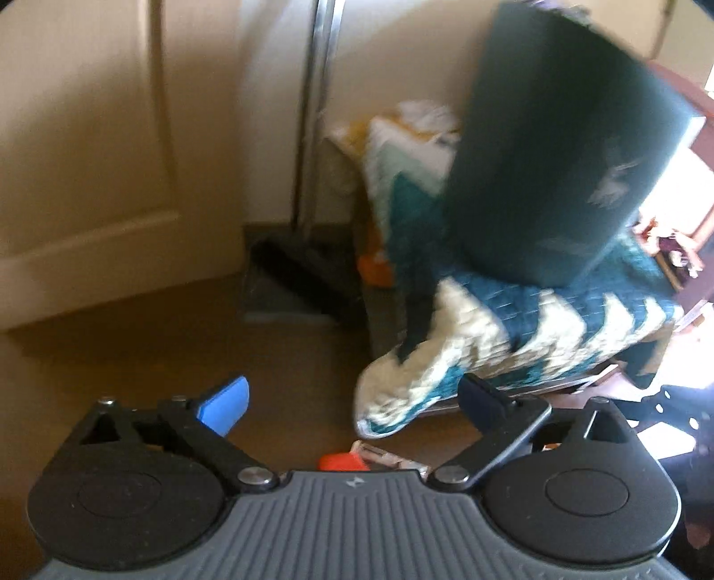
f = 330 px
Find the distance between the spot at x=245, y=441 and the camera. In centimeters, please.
58.8 centimeters

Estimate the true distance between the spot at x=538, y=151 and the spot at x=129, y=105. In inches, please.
22.7 inches

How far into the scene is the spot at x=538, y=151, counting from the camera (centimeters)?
24.6 centimeters

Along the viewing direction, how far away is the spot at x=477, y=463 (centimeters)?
6.0 centimeters

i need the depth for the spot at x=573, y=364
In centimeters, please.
43.2 centimeters

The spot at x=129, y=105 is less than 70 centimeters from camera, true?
Yes

